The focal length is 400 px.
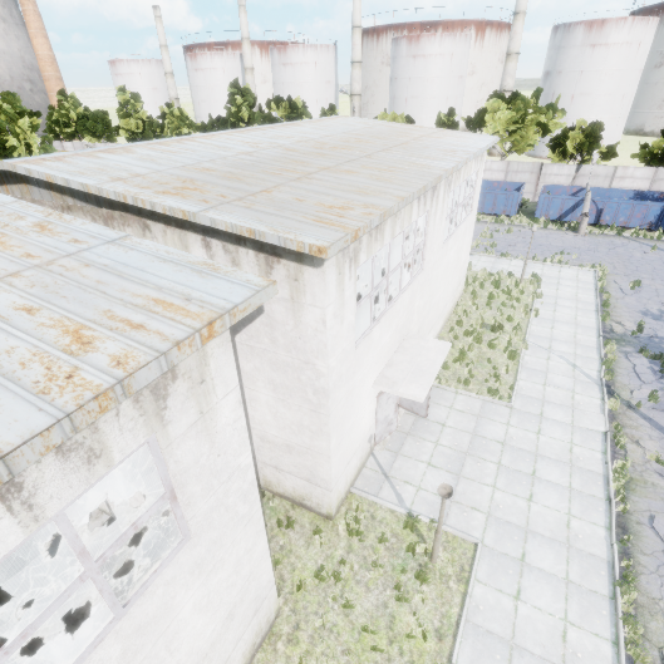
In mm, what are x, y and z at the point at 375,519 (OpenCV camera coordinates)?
(1230, 5272, 11150)

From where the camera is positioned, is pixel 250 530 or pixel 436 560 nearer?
pixel 250 530

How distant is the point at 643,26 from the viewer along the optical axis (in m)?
54.5

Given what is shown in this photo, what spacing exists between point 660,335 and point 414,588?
17668 millimetres

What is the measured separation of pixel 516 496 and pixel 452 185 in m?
10.7

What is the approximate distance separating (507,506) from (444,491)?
454 cm

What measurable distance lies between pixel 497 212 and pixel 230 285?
122 feet

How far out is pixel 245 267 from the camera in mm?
8185

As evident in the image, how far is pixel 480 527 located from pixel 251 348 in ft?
25.9

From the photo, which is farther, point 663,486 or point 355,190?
point 663,486

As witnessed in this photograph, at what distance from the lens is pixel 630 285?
23726 mm

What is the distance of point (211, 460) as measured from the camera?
5.53m

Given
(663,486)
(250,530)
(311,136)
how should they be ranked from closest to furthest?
(250,530) → (663,486) → (311,136)

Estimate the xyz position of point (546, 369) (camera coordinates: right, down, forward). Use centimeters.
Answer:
(907, 161, 1702)

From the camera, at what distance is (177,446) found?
487cm

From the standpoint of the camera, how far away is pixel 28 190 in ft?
34.4

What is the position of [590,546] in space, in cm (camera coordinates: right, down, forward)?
(673, 561, 1036)

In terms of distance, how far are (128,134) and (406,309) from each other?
68.3 meters

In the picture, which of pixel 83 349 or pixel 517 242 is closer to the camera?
pixel 83 349

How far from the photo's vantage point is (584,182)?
127 feet

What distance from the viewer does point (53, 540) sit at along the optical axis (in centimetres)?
1065

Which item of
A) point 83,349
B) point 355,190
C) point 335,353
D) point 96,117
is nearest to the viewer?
point 83,349

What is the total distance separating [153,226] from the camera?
350 inches
